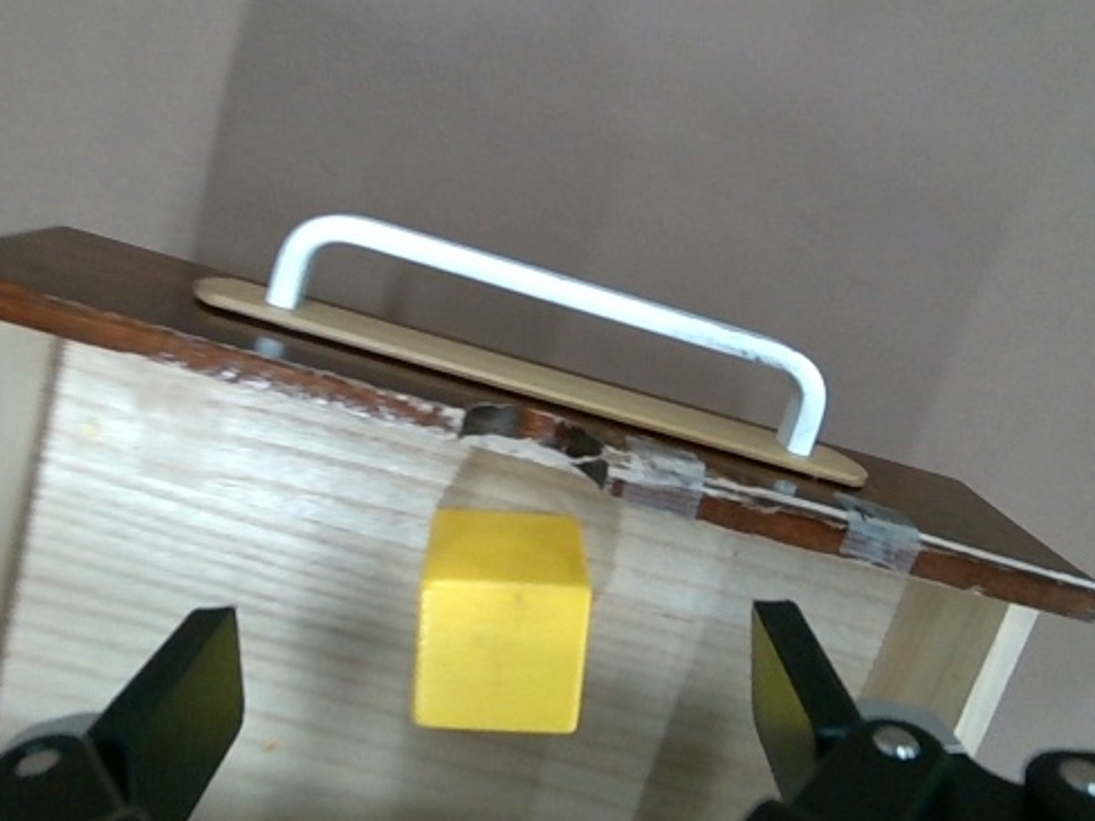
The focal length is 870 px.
### If a gradient fades the image to black at its bottom edge, which of the yellow block at pixel x=501, y=647 or the handle would be dimmed more?
the yellow block

### If you covered the left half of this photo with your hand, would most of the handle still be visible?
no

